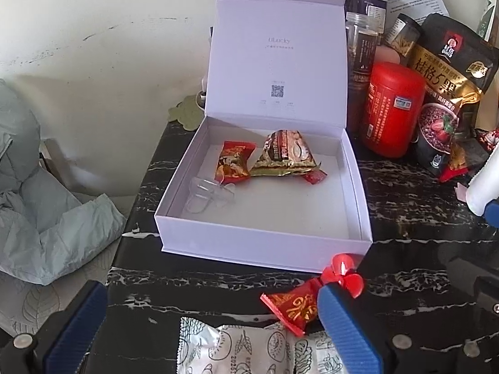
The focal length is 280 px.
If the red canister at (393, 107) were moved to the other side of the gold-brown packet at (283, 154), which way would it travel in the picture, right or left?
left

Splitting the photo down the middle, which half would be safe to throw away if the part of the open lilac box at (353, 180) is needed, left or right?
left

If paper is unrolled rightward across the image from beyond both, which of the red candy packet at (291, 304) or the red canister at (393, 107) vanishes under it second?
the red canister

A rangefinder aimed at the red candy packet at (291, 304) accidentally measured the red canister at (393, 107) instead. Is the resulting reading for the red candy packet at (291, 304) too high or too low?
too high

